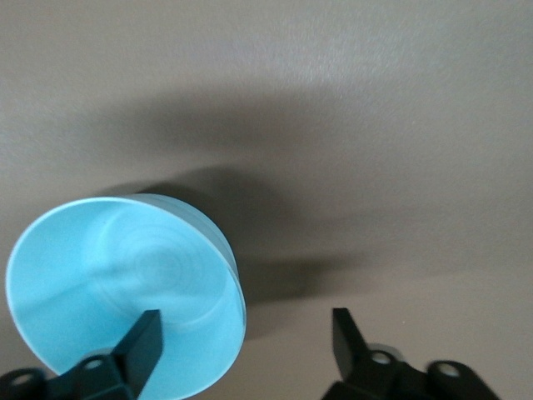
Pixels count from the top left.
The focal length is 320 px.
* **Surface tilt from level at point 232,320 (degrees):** 72
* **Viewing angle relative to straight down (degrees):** 17
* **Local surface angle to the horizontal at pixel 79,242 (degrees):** 63
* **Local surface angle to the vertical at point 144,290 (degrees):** 89
